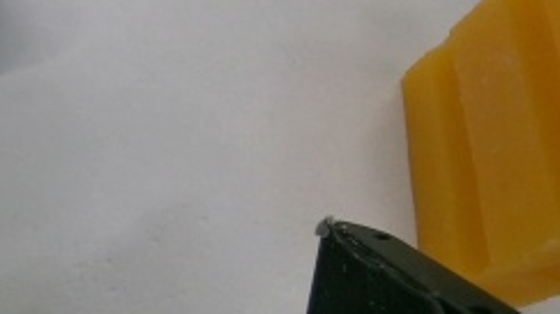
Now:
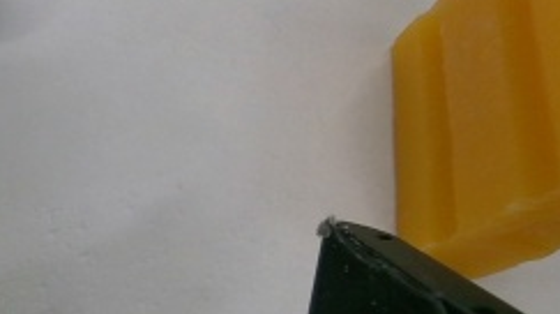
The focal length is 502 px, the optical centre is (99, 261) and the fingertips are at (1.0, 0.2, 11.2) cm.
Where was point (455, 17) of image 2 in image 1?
[470, 52]
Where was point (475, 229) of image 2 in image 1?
[511, 264]
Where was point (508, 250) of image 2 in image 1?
[540, 285]
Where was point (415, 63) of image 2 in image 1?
[429, 97]
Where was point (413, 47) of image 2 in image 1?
[425, 81]
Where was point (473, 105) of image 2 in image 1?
[498, 140]
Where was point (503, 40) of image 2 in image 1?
[527, 76]
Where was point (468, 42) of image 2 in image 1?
[488, 78]
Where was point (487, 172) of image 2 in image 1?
[520, 206]
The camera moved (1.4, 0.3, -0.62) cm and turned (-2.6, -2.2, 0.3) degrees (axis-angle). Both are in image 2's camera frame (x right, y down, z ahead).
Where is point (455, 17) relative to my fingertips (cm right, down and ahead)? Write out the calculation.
In image 1: (470, 52)
Lens distortion: small
With the camera's turn undone = (470, 52) rotated by (2.6, 2.2, -0.3) degrees = (508, 16)
Parallax in x = 508 - 455 = 53 px
Pixels from centre = 508 - 99 = 409 px
Depth = (focal length * move right - pixels from centre * move ahead) / parallax = (502 * 1.4 - 409 * (-0.62)) / 53 = (702.8 - (-253.58)) / 53 = 956.38 / 53 = 18.0 cm
Right of the camera: about 12.9 cm
Down from the camera: about -8.9 cm
Offset = (right, down, depth) - fingertips = (12.9, -8.9, 18.0) - (1.0, 0.2, 11.2) = (11.9, -9.1, 6.8) cm
Is that point where the fingertips would close? no
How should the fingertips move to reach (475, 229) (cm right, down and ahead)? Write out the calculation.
In image 1: (511, 264)
Lens distortion: small
With the camera's turn undone = (511, 264) rotated by (2.6, 2.2, -0.3) degrees = (545, 239)
Parallax in x = 545 - 475 = 70 px
Pixels from centre = 545 - 99 = 446 px
Depth = (focal length * move right - pixels from centre * move ahead) / parallax = (502 * 1.4 - 446 * (-0.62)) / 70 = (702.8 - (-276.52)) / 70 = 979.32 / 70 = 14.0 cm
Right of the camera = (x - centre x) * depth / focal length = (475 - 99) * 14.0 / 502 = 10.5 cm
Down from the camera = (y - centre y) * depth / focal length = (229 - 261) * 14.0 / 502 = -0.9 cm
Offset = (right, down, depth) - fingertips = (10.5, -0.9, 14.0) - (1.0, 0.2, 11.2) = (9.5, -1.1, 2.8) cm
Is that point where the fingertips would close? no
